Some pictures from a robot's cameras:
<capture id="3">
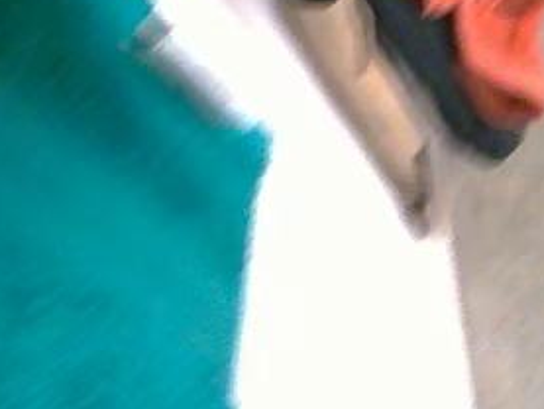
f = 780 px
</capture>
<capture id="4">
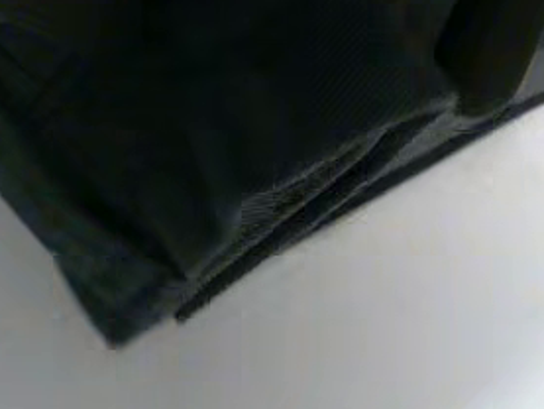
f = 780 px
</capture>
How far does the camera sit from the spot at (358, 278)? 0.175 metres
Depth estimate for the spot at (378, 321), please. 0.174 metres
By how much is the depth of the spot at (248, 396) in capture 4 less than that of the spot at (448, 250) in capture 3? 0.562 metres
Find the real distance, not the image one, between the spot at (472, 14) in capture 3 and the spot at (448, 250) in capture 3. 0.303 metres
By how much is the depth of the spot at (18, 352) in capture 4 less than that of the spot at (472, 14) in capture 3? 0.311 metres
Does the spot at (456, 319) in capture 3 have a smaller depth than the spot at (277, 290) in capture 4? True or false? false
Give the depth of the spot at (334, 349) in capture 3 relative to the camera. 0.389 metres
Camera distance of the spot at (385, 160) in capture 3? 0.517 metres
